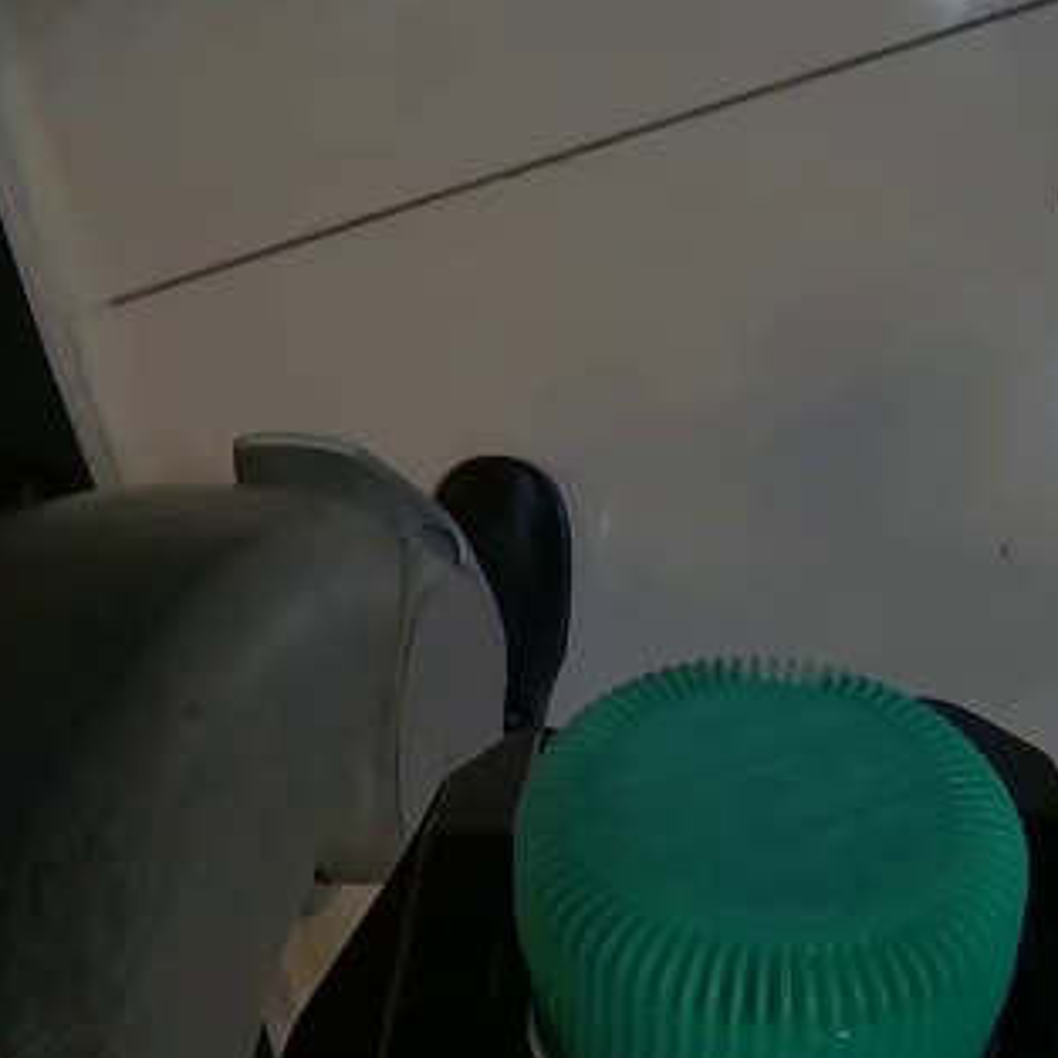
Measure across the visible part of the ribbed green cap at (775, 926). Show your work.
Physical size ≈ 2.5 cm
Endpoints: (518, 894), (1011, 956)
Size in pixels = √((1011 - 518)² + (956 - 894)²) = 497 px
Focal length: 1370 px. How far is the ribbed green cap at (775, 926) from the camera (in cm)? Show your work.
Distance from the camera = focal length · physical size / size in pixels = 1370 · 2.5 / 497 = 6.9 cm
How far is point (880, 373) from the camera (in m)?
0.62
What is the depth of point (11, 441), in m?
0.66
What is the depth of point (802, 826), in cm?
7.2
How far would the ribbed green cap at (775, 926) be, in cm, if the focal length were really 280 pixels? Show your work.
Distance from the camera = focal length · physical size / size in pixels = 280 · 2.5 / 497 = 1.4 cm
